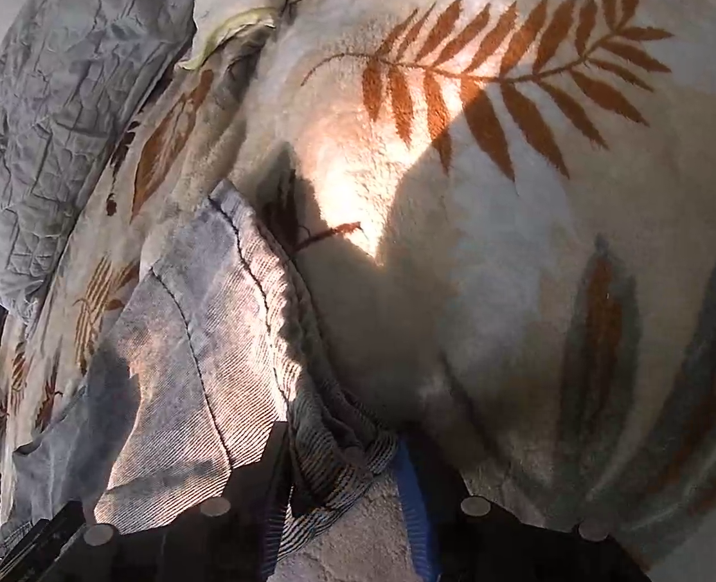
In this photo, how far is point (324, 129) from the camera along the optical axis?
0.623 ft

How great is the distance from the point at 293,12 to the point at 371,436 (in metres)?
0.345

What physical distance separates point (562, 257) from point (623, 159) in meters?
0.044

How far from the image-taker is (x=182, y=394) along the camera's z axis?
0.561 feet

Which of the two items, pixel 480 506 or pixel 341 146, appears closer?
pixel 480 506

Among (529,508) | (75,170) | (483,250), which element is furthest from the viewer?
(75,170)

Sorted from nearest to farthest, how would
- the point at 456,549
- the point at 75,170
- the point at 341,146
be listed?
1. the point at 456,549
2. the point at 341,146
3. the point at 75,170

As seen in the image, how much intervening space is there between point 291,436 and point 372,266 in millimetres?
70

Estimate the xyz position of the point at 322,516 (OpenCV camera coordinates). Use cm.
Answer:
(-1.0, 6.8, 10.6)

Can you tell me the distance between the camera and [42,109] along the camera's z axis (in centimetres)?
34.2

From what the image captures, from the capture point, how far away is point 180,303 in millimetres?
191

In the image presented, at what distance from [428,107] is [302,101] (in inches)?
3.26

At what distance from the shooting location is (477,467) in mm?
108

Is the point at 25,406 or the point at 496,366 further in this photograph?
the point at 25,406

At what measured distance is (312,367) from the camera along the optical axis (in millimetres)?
130

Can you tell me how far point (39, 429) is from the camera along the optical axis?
34.5 cm

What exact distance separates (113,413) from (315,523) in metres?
0.178

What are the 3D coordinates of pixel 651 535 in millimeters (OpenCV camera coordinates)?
(88, 68, 75)

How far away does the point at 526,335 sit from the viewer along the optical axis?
0.113m

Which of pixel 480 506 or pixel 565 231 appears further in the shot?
pixel 565 231

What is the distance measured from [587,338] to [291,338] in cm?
9.7

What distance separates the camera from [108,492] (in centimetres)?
16.7

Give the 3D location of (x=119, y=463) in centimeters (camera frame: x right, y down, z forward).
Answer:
(-13.1, 9.3, 17.3)
